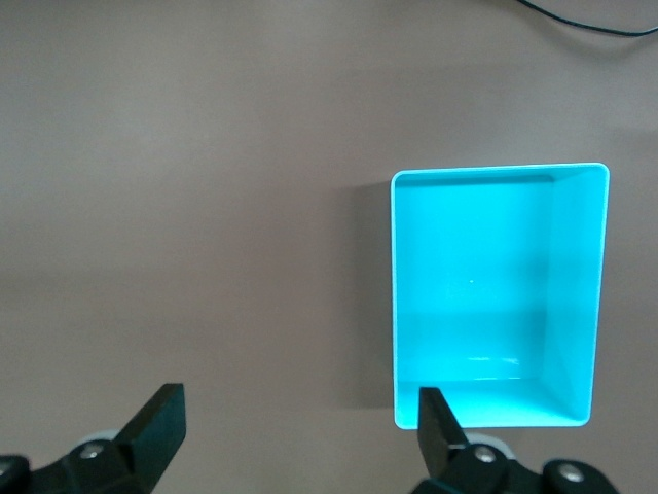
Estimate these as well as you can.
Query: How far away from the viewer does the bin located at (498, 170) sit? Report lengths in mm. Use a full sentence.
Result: The bin located at (498, 170) is at a depth of 435 millimetres.
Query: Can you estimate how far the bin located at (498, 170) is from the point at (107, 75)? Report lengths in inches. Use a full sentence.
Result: The real-world distance between the point at (107, 75) and the bin located at (498, 170) is approximately 20.3 inches.
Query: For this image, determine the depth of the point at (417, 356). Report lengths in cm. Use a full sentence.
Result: In this image, the depth of the point at (417, 356) is roughly 58.7 centimetres.
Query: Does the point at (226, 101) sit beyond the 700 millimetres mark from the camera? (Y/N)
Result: N.
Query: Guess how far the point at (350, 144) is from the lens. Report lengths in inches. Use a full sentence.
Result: The camera is separated from the point at (350, 144) by 21.1 inches.
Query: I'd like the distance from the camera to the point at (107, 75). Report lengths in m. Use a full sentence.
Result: Relative to the camera, the point at (107, 75) sits at a depth of 0.531 metres.
